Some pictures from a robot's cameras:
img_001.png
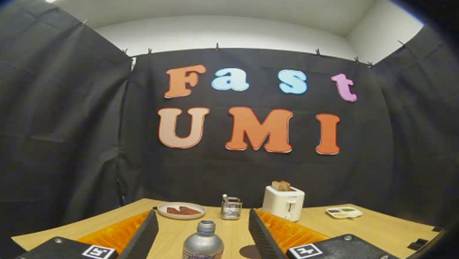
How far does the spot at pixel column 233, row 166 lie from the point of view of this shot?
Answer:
38.0 in
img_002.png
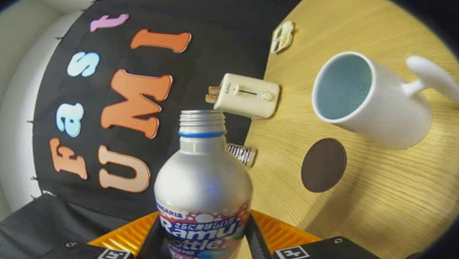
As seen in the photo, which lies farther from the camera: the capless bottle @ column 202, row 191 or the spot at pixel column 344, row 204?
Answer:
The spot at pixel column 344, row 204
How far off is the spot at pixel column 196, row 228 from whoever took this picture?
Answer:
3.7 in
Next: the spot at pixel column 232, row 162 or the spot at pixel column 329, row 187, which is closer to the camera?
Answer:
The spot at pixel column 232, row 162
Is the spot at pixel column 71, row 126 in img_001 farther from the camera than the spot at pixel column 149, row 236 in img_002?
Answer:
Yes
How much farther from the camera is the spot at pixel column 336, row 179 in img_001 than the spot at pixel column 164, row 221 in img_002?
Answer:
32.4 in
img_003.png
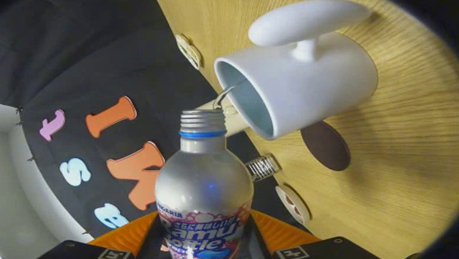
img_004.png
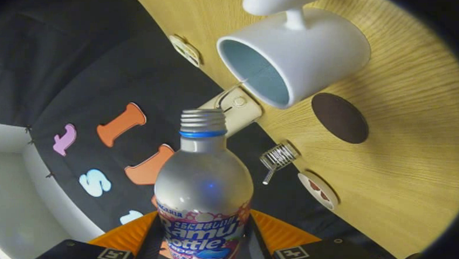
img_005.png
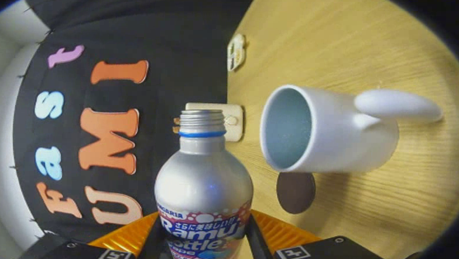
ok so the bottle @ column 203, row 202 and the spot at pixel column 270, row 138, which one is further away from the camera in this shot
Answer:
The spot at pixel column 270, row 138
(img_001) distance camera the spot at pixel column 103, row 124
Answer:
36.8 in
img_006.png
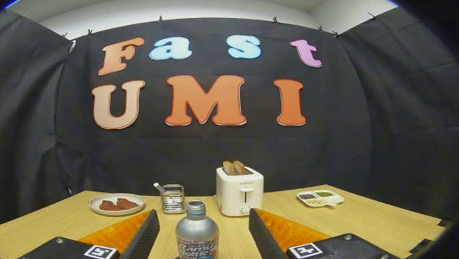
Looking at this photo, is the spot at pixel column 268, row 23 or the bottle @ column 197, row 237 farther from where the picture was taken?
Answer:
The spot at pixel column 268, row 23
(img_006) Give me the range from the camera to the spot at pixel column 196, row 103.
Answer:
32.3 in
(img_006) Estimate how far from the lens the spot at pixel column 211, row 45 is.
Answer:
33.2 in
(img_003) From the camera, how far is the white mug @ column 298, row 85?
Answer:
2.9 in
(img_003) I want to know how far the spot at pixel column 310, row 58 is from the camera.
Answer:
2.9 in
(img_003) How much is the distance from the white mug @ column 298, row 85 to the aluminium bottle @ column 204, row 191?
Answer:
2.9 in
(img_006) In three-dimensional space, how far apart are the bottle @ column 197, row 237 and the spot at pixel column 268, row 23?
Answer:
43.6 in
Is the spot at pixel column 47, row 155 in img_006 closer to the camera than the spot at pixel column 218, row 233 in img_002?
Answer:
No
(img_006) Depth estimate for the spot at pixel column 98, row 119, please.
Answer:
30.0 in
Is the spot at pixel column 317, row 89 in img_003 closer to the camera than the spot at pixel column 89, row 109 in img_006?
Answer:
Yes
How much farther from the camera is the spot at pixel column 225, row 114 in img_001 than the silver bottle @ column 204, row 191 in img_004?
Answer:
36.3 in
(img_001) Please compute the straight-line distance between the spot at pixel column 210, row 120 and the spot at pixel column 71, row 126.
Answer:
28.8 in
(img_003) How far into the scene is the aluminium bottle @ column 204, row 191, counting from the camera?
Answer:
3.7 in
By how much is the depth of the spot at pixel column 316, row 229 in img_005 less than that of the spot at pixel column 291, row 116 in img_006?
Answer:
28.0 in
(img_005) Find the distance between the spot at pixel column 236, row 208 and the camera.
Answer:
4.0 in
